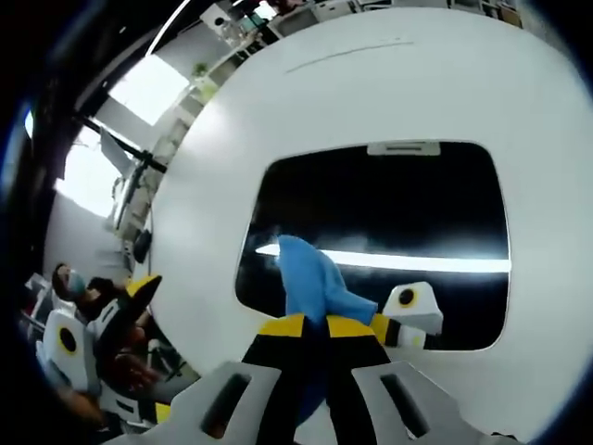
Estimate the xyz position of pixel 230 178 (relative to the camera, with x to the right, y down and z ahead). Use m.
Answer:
(-0.112, -0.071, 0.265)

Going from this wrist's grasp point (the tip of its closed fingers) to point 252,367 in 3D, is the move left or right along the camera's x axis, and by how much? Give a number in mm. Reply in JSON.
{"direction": "left", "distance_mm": 32}

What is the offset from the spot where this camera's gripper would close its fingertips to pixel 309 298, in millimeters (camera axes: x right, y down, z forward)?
(-10, -13, -17)

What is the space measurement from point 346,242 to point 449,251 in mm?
76

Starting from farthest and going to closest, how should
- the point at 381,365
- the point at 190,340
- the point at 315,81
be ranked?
the point at 315,81, the point at 190,340, the point at 381,365

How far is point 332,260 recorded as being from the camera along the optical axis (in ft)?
0.429

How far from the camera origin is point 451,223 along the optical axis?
107 millimetres

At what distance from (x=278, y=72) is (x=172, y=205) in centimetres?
40.4

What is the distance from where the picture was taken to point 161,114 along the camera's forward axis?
119.29 inches

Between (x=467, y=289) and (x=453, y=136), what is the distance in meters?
0.132

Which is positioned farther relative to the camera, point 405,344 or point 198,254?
point 198,254

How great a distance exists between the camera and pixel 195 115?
332.4 centimetres

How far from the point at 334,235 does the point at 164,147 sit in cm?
494.5

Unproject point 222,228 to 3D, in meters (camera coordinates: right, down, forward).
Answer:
(-0.106, 0.002, 0.231)

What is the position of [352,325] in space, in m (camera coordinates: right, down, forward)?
(0.024, 0.052, 0.092)

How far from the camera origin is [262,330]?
0.085m

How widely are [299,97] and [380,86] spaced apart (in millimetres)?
130

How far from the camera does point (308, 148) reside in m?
0.206

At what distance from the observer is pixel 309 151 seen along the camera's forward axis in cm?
19.4

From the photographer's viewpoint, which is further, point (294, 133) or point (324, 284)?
point (294, 133)

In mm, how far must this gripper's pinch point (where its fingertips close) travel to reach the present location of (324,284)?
22

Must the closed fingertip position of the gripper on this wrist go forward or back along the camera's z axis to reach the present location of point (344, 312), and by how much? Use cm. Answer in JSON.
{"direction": "back", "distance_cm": 1.9}

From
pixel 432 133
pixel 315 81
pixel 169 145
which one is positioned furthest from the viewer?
pixel 169 145

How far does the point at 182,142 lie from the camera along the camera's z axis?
55.5 cm

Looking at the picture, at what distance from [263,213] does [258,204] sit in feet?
0.056

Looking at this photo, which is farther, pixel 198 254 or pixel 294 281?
pixel 198 254

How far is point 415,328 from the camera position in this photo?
9.9 centimetres
